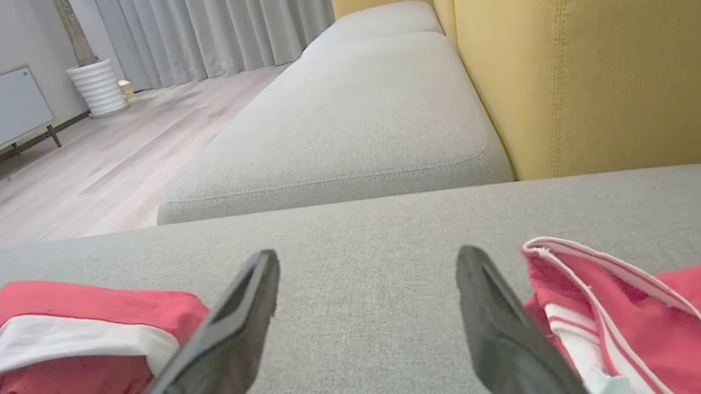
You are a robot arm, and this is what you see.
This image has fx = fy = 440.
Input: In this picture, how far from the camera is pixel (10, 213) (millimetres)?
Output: 1852 millimetres
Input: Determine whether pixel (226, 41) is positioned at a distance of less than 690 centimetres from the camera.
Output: yes
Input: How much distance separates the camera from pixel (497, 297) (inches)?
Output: 3.5 inches
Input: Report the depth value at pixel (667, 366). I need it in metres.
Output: 0.186 metres
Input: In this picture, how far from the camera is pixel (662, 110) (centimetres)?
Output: 48.1 centimetres
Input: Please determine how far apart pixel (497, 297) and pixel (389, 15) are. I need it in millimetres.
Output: 2244 millimetres
